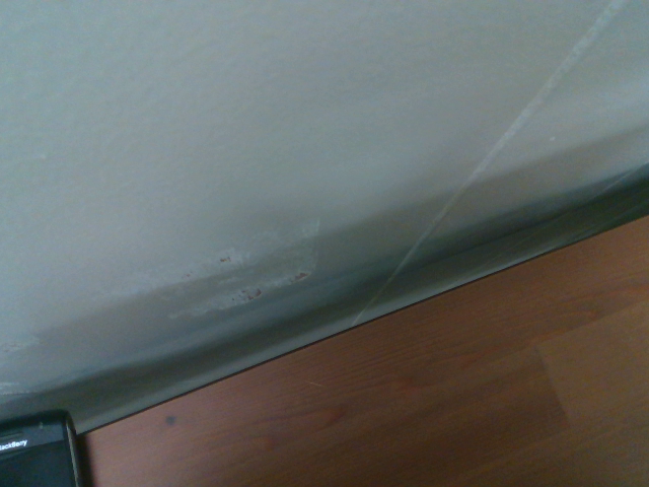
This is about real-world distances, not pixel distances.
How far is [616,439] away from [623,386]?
2.8 centimetres

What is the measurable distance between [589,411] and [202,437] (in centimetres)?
20.4

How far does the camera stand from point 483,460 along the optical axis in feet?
1.053

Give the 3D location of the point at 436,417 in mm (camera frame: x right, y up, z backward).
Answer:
(58, -94, -324)

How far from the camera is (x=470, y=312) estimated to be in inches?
13.29

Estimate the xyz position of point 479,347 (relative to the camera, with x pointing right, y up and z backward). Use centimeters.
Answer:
(8.3, -5.9, -33.3)

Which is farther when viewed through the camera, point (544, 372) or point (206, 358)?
point (206, 358)

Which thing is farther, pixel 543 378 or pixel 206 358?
pixel 206 358

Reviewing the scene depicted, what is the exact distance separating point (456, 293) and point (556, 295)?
0.055 m

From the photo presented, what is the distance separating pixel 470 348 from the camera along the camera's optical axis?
33.3 cm

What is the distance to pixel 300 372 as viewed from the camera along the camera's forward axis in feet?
1.069

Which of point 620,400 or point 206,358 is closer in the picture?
point 620,400

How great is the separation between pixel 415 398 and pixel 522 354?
0.063m

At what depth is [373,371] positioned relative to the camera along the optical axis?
328 millimetres

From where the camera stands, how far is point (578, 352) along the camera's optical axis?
0.336m

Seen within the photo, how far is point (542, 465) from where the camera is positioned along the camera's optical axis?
32.2 cm

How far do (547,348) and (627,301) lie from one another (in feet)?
0.176

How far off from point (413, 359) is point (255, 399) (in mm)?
86

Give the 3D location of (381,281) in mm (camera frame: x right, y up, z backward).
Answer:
(38, -30, -418)

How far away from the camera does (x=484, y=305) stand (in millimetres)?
339

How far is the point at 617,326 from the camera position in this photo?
34.0cm
